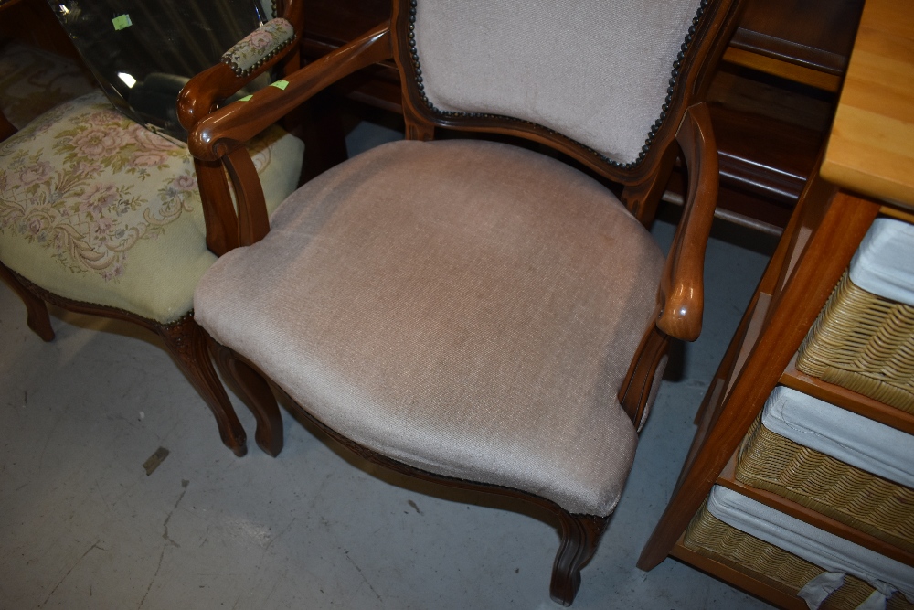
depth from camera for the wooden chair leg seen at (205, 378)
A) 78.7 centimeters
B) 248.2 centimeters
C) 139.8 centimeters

C)

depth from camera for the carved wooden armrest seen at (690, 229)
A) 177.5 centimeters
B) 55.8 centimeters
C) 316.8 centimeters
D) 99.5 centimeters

D)

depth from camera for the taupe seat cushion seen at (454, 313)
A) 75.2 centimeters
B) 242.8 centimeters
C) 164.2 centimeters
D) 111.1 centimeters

D)

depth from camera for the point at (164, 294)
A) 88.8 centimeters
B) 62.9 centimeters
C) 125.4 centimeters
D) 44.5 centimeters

C)

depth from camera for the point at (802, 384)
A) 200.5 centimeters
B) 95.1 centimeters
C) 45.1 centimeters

B)

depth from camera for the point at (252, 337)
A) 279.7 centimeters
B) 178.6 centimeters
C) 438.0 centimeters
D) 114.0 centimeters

D)

